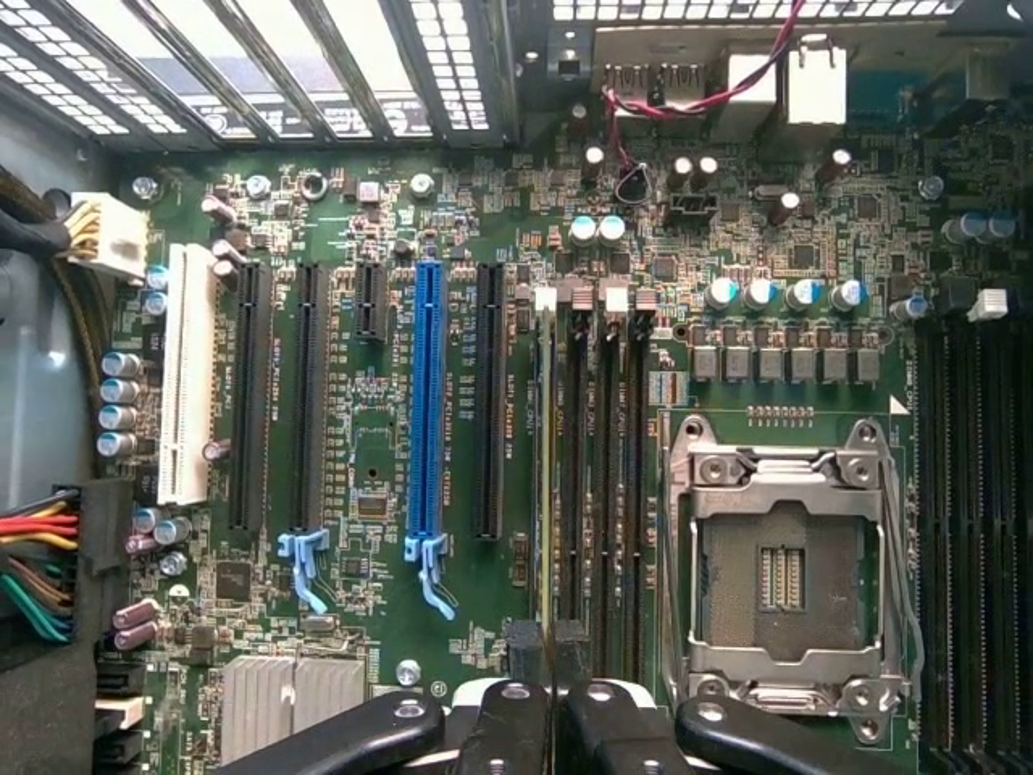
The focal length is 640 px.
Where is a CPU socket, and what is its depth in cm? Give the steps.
Location: (794, 628)
Endpoints: (687, 583), (887, 574)
Size in the image = √((887 − 687)² + (583 − 574)²) = 200 px
Actual size ≈ 6.4 cm
Depth = focal length × actual size / size in the image = 640 × 6.4 / 200 = 20.5 cm
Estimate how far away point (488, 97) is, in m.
0.187
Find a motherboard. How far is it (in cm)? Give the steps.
Location: (439, 399)
Endpoints: (102, 451), (922, 447)
Size in the image = √((922 − 102)² + (451 − 447)²) = 820 px
Actual size ≈ 27.2 cm
Depth = focal length × actual size / size in the image = 640 × 27.2 / 820 = 21.2 cm
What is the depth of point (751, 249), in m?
0.212
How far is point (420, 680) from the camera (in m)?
0.210
